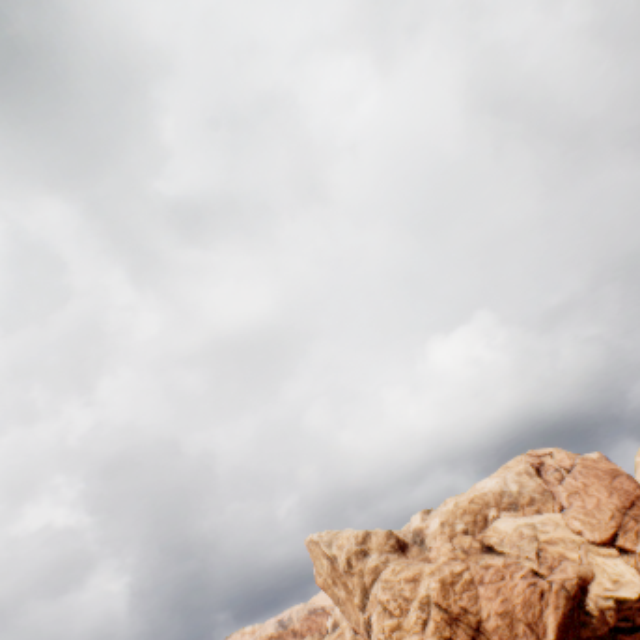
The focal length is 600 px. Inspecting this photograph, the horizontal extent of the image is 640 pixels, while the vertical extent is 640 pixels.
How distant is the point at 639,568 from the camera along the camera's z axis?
7351cm

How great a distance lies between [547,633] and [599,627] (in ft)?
30.3

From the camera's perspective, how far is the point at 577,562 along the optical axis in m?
74.9

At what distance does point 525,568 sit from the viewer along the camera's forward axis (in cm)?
7139

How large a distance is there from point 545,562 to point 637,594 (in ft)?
33.9

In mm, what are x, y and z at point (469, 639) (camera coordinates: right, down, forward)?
(16718, 35574, 66639)

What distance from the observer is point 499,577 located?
70.4 metres

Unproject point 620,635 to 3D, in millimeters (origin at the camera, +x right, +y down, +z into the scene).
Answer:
(37270, 39100, 74510)

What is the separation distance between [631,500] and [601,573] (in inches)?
441

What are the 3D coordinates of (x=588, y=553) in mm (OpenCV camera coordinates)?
(33801, 29342, 75466)

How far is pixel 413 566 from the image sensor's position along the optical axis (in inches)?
2982

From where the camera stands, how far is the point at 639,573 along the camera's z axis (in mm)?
72878

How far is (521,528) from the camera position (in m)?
80.2

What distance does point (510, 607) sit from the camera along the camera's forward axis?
6731 cm

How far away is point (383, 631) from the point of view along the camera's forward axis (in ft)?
229

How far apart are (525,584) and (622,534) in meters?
16.2
